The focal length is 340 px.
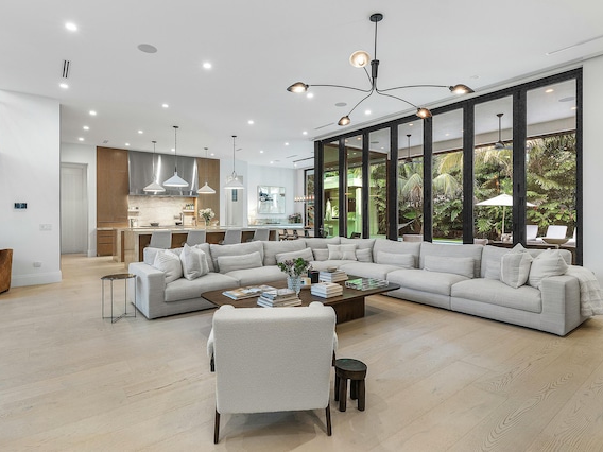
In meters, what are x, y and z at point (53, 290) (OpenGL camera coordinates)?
(-4.10, -1.06, -5.53)

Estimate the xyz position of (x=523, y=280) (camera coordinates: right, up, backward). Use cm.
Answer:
(260, -64, -404)

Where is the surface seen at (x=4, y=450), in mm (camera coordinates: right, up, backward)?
(-1575, -1192, -1773)

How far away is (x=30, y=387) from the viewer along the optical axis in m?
2.43

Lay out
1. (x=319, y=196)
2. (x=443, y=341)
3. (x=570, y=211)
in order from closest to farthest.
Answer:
(x=443, y=341), (x=570, y=211), (x=319, y=196)

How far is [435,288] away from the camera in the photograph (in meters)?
4.52

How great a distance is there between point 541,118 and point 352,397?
19.4 feet

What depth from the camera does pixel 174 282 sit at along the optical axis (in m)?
4.21

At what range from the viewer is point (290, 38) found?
4.08 m

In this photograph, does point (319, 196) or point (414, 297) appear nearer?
point (414, 297)

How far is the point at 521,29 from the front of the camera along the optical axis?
392cm

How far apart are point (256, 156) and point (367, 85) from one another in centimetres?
686

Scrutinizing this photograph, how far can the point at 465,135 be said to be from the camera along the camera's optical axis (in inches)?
237

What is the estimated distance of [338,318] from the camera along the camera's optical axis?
3.93 metres

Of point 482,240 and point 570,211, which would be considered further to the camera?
point 482,240

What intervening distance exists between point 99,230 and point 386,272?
8401mm

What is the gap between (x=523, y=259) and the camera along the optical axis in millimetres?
4063

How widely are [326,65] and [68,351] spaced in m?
4.55

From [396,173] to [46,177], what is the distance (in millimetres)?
6676

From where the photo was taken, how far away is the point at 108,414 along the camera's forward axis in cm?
211

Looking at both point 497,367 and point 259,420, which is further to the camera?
point 497,367

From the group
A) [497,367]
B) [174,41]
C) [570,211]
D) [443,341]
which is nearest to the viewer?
[497,367]

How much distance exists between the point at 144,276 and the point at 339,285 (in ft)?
7.48
